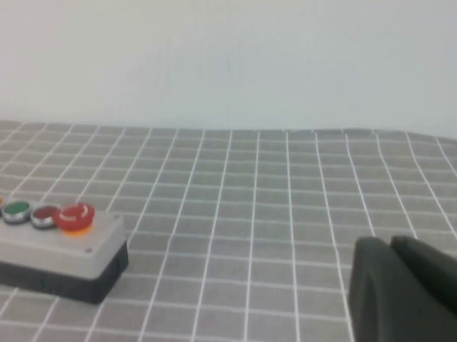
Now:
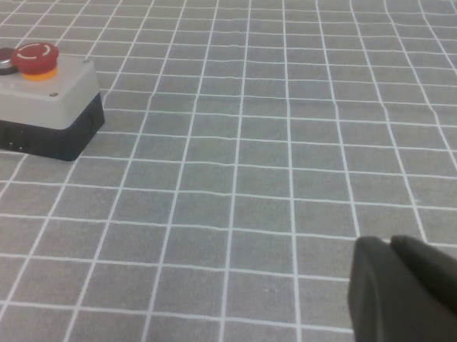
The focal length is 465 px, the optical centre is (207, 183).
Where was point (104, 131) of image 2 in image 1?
[128, 273]
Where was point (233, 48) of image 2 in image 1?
[243, 190]
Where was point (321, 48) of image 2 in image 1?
[322, 191]
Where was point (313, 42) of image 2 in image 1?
[315, 185]
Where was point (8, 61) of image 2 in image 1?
[50, 219]
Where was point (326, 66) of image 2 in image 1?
[327, 210]
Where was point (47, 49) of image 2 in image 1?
[85, 209]
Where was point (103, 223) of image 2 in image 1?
out of view
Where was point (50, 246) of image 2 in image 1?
out of view
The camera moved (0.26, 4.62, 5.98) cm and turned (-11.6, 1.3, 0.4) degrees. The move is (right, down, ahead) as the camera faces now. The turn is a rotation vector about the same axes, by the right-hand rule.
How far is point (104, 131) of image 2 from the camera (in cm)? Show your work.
Same point in image 1: (128, 273)
Lens distortion: small
Without the rotation = (128, 273) rotated by (11.6, -1.3, -0.4) degrees = (119, 178)
Shift in y = 178 - 131 = 47 px
Pixels from centre = 178 - 183 = -5 px
Depth = (focal length * move down - pixels from centre * move ahead) / shift = (465 * 4.62 - (-5) * 5.98) / 47 = (2148.3 - (-29.9)) / 47 = 2178.2 / 47 = 46.3 cm
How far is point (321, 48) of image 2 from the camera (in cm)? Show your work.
Same point in image 1: (322, 191)
Lens distortion: small
Without the rotation = (322, 191) rotated by (11.6, -1.3, -0.4) degrees = (312, 95)
Shift in y = 95 - 48 = 47 px
Pixels from centre = 95 - 183 = -88 px
Depth = (focal length * move down - pixels from centre * move ahead) / shift = (465 * 4.62 - (-88) * 5.98) / 47 = (2148.3 - (-526.24)) / 47 = 2674.54 / 47 = 56.9 cm
